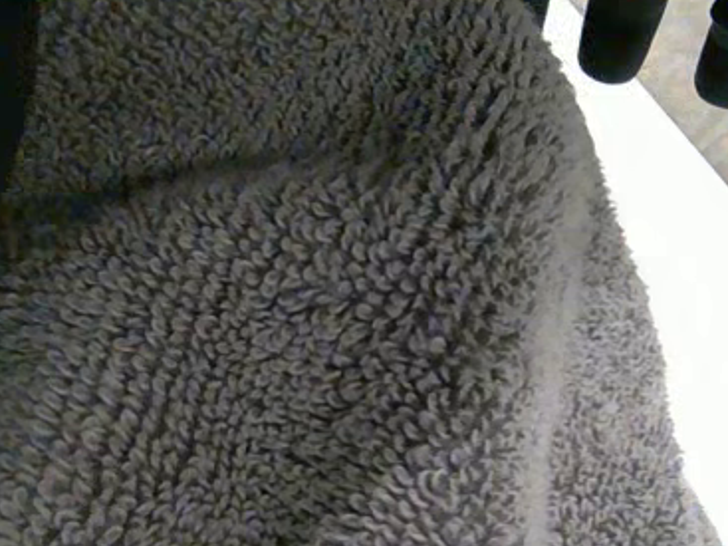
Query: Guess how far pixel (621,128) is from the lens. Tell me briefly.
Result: Estimated at 22.6 in.
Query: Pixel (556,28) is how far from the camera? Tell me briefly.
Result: 26.0 in from the camera.
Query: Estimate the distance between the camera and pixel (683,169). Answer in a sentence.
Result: The camera is 23.8 in from pixel (683,169).
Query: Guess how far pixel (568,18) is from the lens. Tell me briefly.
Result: Maybe 27.7 in.
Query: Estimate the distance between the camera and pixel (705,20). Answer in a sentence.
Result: The camera is 26.3 in from pixel (705,20).
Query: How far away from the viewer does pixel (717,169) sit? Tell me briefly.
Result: Depth: 26.1 in.
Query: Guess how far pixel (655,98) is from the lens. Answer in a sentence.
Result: That's 27.5 in.
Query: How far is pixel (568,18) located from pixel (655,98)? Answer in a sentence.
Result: That's roughly 4.1 in.
